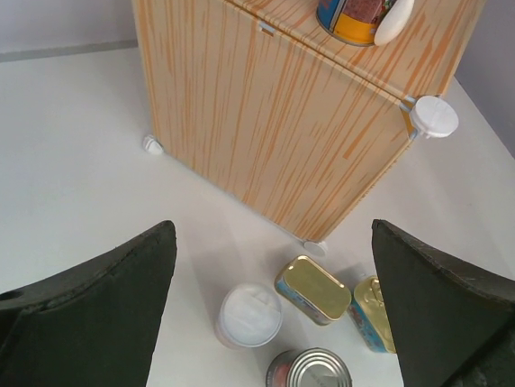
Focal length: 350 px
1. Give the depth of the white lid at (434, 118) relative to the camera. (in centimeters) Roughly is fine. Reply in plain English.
The white lid at (434, 118) lies at roughly 26 centimeters from the camera.
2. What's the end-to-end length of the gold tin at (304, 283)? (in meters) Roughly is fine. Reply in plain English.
The object referred to as the gold tin at (304, 283) is roughly 0.10 meters long.
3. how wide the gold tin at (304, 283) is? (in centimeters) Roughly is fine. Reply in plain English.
The real-world width of the gold tin at (304, 283) is close to 6 centimeters.
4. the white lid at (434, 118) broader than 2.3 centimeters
yes
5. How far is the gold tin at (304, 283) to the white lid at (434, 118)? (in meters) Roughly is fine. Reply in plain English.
The Euclidean distance from the gold tin at (304, 283) to the white lid at (434, 118) measures 0.28 meters.
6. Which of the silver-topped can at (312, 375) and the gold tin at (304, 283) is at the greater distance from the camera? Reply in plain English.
Of the silver-topped can at (312, 375) and the gold tin at (304, 283), the camera is farther from the gold tin.
